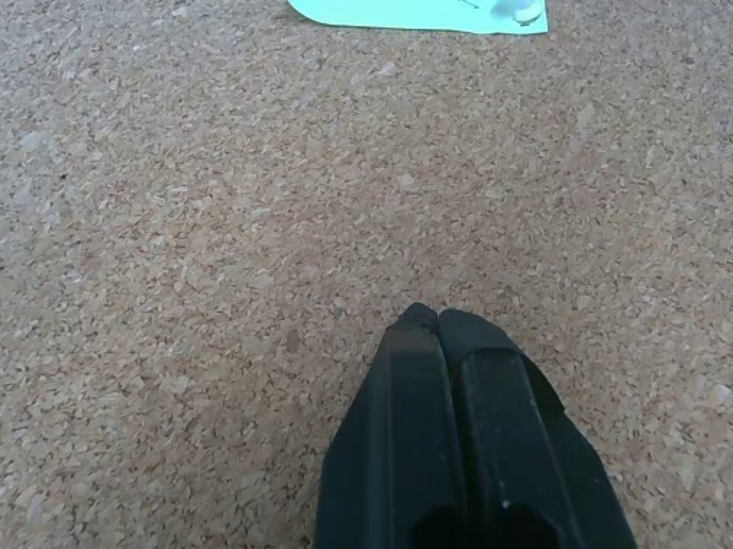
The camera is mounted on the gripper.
how far away is pixel x=672, y=467 from the camera in this shot

about 3.6 inches

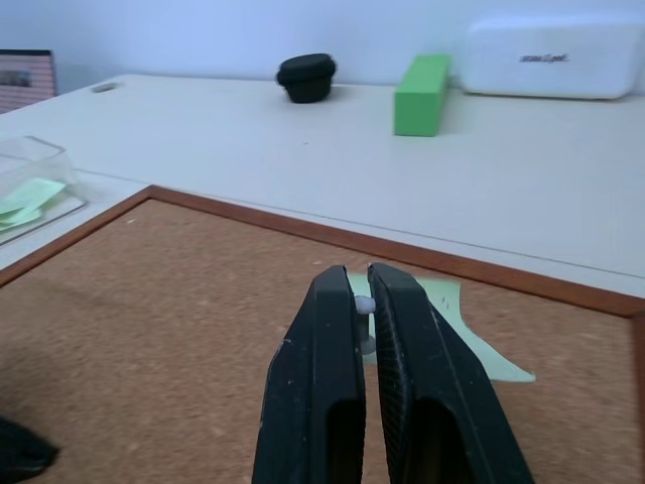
how far away is pixel x=139, y=466 from the camera in this shot

about 6.2 inches

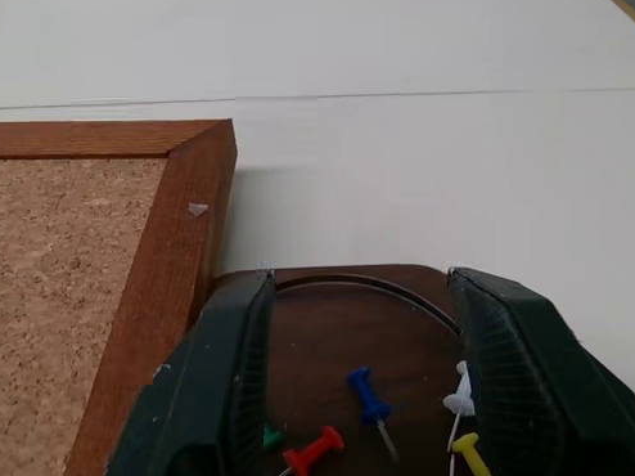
how far away is the small dark red-brown tray near x=330, y=288 from the camera in this shot

about 6.3 inches

